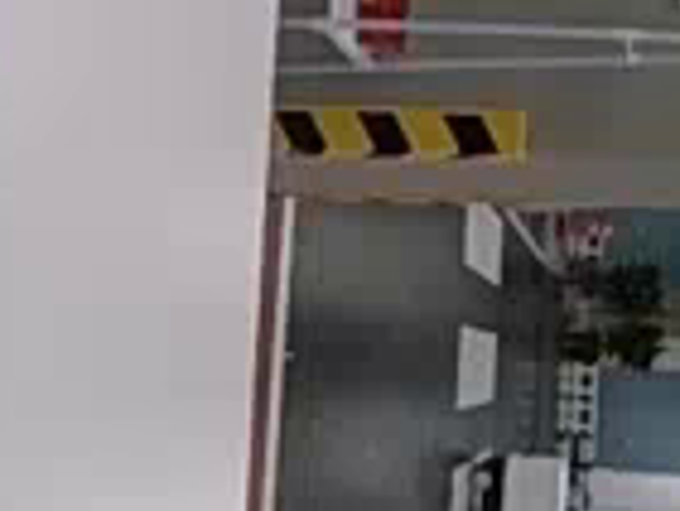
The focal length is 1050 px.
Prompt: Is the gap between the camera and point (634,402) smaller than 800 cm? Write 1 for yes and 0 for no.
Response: 0

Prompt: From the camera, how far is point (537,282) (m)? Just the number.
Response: 10.988

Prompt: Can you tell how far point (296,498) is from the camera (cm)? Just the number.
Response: 349.0

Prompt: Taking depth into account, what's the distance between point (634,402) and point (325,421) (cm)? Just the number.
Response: 1157.8

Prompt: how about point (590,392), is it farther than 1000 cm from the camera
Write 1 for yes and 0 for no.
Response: 1

